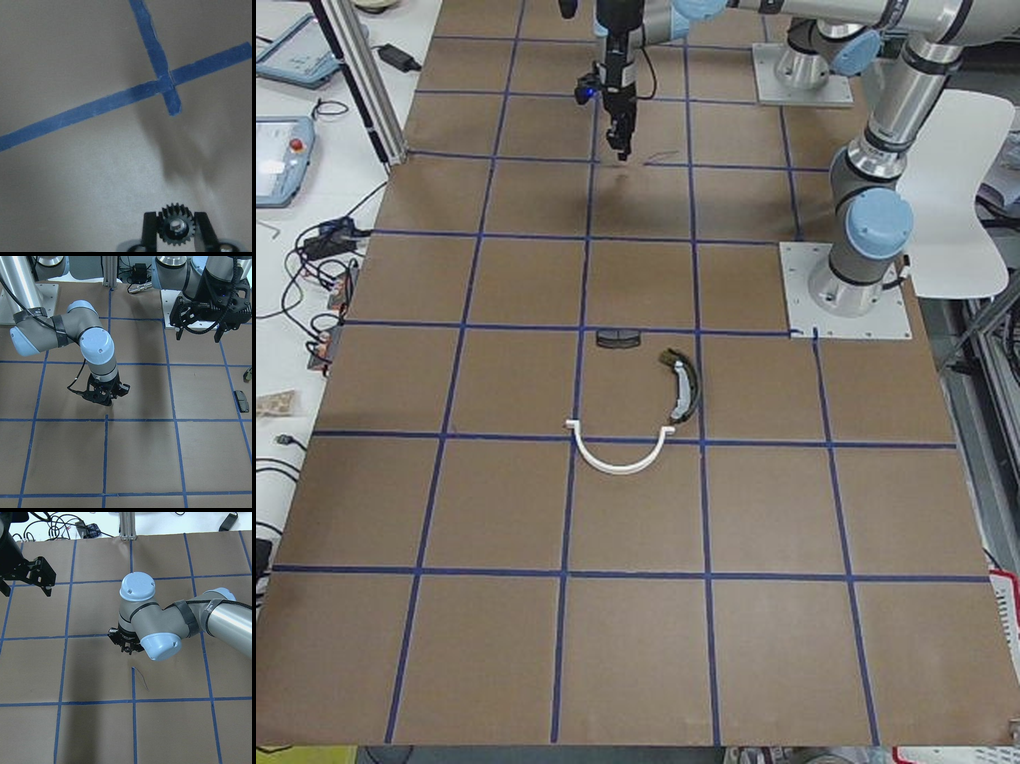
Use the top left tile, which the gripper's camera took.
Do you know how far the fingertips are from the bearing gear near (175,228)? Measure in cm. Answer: I estimate 0.7 centimeters.
